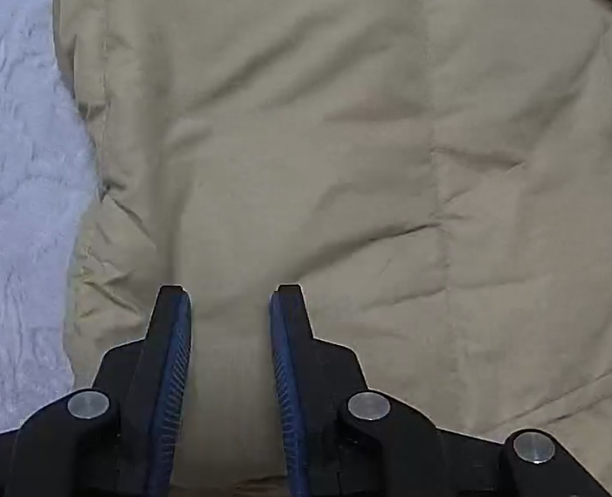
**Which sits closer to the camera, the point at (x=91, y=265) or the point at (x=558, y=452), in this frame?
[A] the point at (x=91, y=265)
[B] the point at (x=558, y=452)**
B

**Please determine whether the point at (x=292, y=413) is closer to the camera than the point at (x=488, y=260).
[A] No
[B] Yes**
B

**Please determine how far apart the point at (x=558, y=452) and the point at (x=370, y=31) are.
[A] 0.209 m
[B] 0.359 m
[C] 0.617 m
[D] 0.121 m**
D

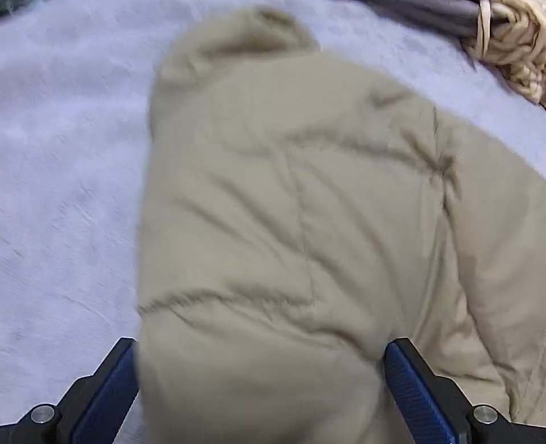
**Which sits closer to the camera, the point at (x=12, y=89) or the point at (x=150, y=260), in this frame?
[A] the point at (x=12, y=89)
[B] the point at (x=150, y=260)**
B

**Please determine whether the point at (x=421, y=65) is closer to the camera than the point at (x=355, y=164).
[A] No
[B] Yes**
A

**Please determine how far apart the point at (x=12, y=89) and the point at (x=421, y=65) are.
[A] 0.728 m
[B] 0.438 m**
B

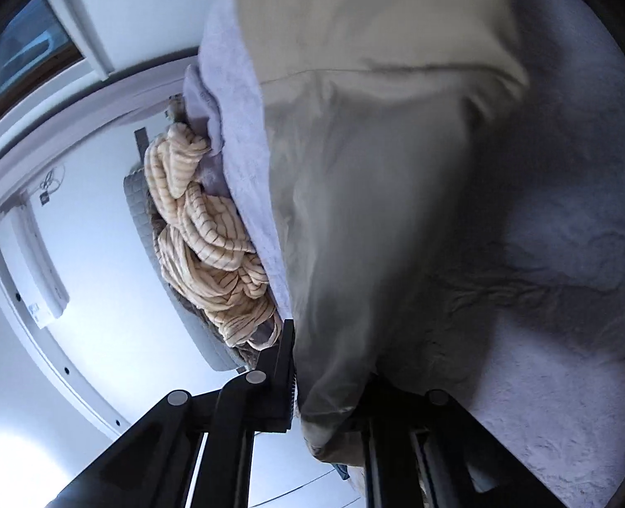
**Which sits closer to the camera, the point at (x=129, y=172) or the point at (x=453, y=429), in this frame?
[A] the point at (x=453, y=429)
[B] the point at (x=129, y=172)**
A

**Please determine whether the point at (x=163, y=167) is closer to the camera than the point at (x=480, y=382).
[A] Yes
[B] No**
B

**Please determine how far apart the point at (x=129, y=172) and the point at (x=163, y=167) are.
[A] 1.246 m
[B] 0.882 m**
A

